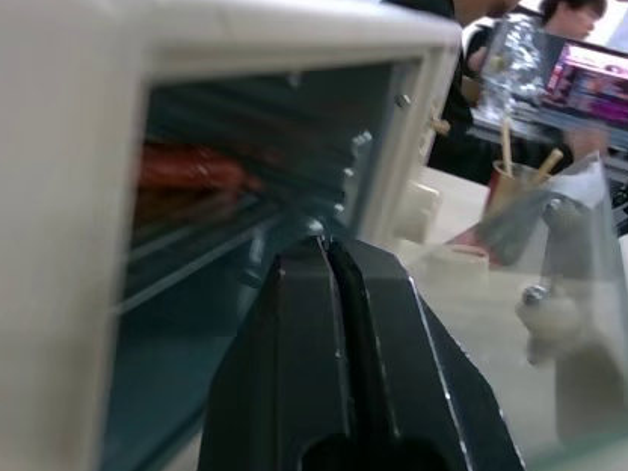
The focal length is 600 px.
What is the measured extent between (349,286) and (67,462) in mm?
79

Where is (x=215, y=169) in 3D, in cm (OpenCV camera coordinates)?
(-6.3, -4.2, 37.4)

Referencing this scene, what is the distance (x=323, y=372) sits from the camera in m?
0.063

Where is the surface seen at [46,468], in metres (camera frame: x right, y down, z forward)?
(-0.054, 0.047, 0.118)

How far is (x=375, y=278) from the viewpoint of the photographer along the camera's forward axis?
75 mm

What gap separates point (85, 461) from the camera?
0.121 metres

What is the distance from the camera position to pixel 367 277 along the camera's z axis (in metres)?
0.075

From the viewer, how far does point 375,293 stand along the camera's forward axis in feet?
0.236

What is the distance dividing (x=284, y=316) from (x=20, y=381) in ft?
0.229

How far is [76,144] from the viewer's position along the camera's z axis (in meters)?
0.098

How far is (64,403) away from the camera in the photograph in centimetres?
11.2

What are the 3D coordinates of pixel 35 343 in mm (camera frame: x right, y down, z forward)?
(-52, 20, 108)

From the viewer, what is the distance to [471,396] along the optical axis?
6.5cm

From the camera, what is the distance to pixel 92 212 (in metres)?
0.102
